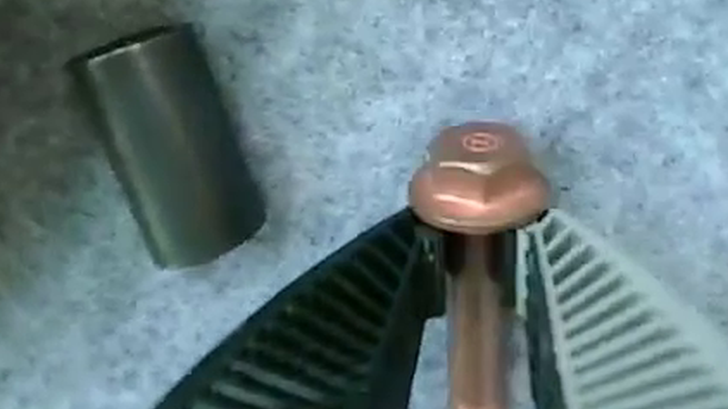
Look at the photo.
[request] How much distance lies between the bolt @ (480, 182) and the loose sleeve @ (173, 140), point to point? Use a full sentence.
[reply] distance from the bolt @ (480, 182) to the loose sleeve @ (173, 140) is roughly 4.1 centimeters
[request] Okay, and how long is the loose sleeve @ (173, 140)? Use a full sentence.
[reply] Lengthwise, the loose sleeve @ (173, 140) comes in at around 3.3 centimeters.
